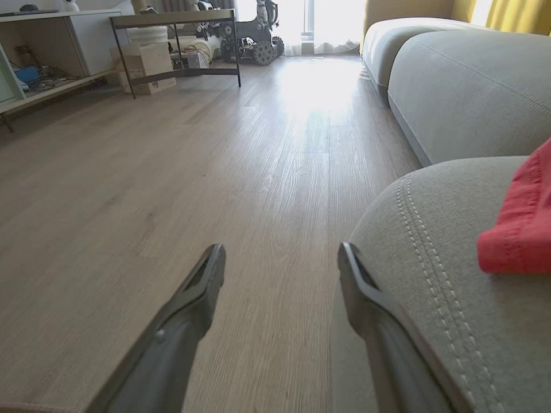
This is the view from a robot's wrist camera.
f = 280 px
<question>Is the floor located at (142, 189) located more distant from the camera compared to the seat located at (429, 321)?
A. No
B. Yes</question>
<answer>B. Yes</answer>
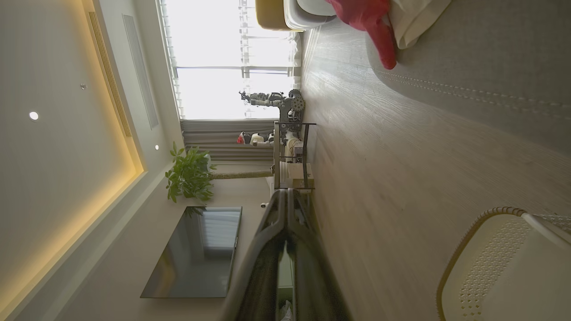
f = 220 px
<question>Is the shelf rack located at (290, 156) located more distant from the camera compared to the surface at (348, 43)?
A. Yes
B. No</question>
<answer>A. Yes</answer>
